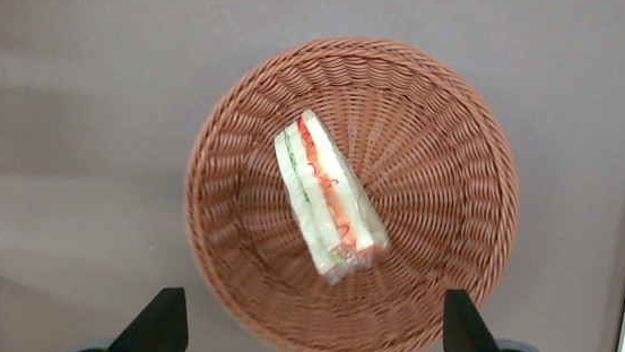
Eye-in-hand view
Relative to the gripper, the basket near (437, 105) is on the right.
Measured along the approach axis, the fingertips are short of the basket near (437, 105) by 24.9 centimetres.
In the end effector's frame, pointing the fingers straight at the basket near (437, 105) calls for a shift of 9.3 centimetres to the right and 5.7 centimetres up.
